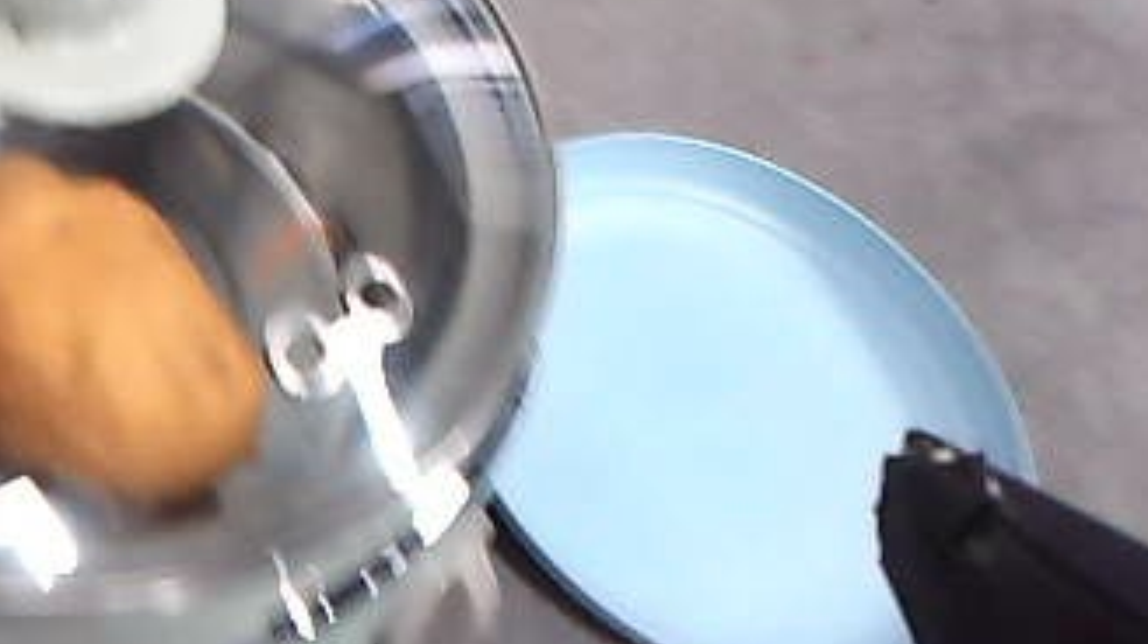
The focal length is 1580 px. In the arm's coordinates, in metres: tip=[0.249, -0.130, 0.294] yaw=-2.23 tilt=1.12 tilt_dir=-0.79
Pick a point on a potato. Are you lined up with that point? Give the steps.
Potato: pixel (78, 327)
Going straight down, the gripper lands: below the picture
Gap right in the picture: about -0.017 m
Gap up in the picture: about 0.144 m
Picture right, in the arm's axes = (cos(yaw), sin(yaw)) = (cos(-2.23), sin(-2.23)) = (-0.612, -0.790)
Picture up, in the arm's axes = (-sin(yaw), cos(yaw)) = (0.790, -0.612)
Move = gap right * picture right + gap up * picture up = -0.017 * (-0.612, -0.790) + 0.144 * (0.790, -0.612) = (0.124, -0.075) m
New position = tip + move = (0.249, -0.130) + (0.124, -0.075) = (0.373, -0.205) m
Length of the move = sqrt(0.124^2 + (-0.075)^2) = 0.145 m
Lined up (within 0.02 m)? 0.145 >= 0.02, so no
